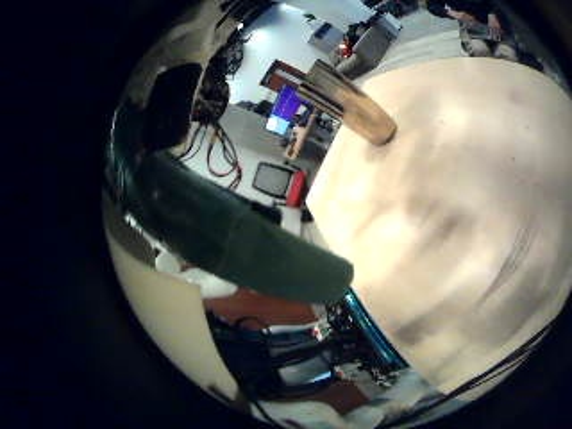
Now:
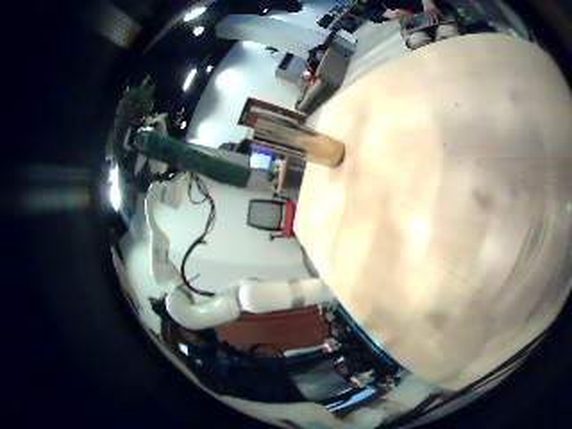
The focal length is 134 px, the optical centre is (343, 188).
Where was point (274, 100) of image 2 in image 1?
[302, 67]
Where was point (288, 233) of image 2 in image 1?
[292, 203]
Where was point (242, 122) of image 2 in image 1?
[264, 83]
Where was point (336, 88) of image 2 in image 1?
[370, 68]
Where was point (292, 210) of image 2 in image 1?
[302, 181]
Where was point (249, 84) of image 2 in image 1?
[279, 47]
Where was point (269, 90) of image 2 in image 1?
[298, 56]
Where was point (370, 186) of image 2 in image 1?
[425, 177]
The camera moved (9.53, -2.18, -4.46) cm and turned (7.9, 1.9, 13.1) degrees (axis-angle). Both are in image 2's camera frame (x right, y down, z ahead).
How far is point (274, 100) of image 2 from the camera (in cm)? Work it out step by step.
Match in image 1: (302, 67)
Lens distortion: too large to triangulate
Depth by eye ≈ 318.8 cm
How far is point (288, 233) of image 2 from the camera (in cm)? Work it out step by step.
Match in image 1: (292, 203)
Lens distortion: small
Without the rotation = (292, 203) rotated by (-7.9, -1.9, -13.1) degrees = (292, 235)
Disparity in x = 292 − 288 = 4 px, too small to triangulate
Depth by eye ≈ 164.3 cm
